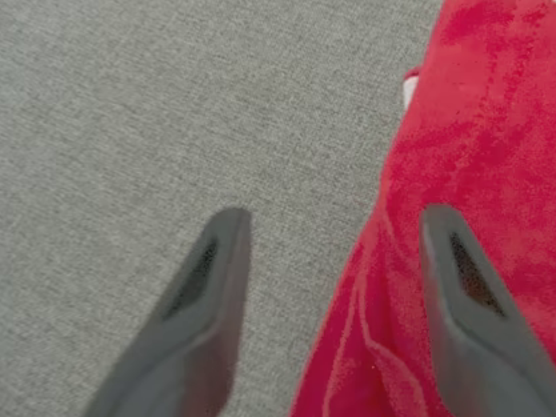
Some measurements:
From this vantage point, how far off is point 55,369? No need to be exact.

0.18 meters

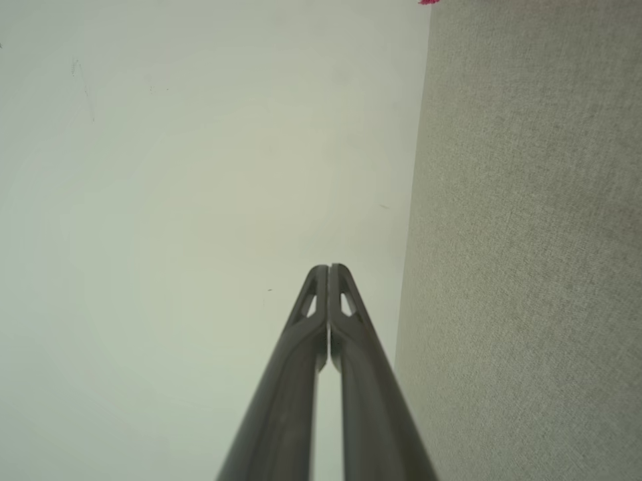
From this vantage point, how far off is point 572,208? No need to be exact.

0.17 meters

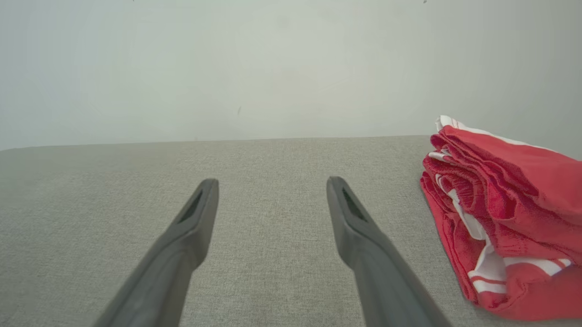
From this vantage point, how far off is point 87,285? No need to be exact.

0.22 meters

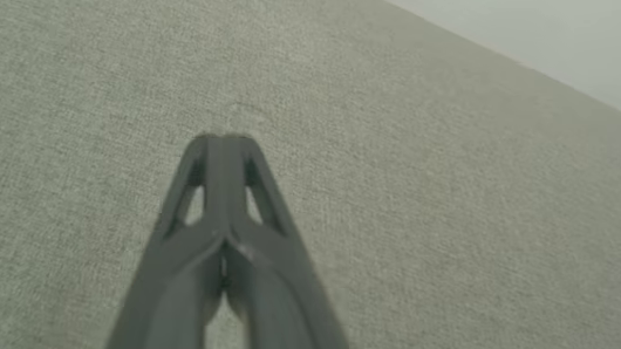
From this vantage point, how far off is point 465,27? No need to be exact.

0.71 meters

